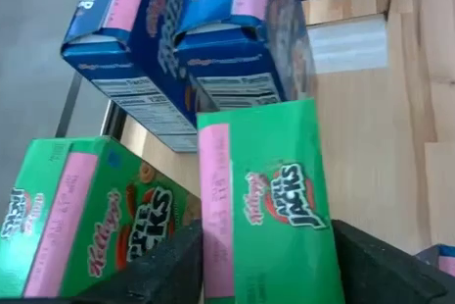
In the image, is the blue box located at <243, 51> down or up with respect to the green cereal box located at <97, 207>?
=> Up
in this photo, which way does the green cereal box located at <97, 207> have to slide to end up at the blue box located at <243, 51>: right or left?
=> Right
